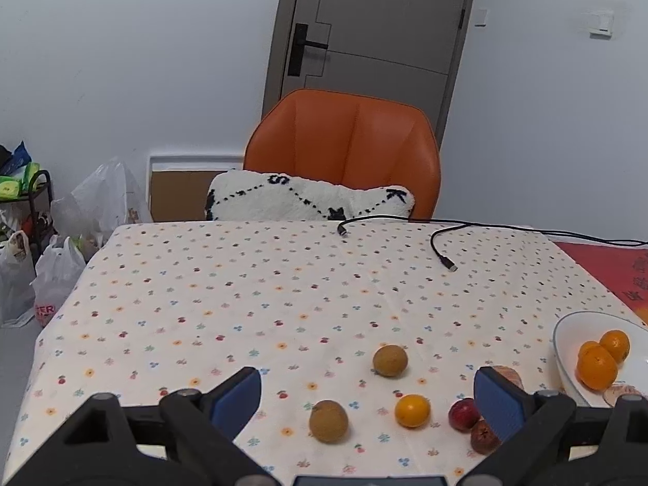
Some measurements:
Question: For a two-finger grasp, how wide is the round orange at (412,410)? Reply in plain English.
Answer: Somewhere near 1.0 inches.

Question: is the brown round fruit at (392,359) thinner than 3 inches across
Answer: Yes.

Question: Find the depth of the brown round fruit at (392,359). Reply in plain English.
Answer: Somewhere near 11.8 inches.

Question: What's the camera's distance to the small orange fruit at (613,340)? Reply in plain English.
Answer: It's 13.4 inches away.

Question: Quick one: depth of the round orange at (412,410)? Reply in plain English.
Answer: 10.2 inches, roughly.

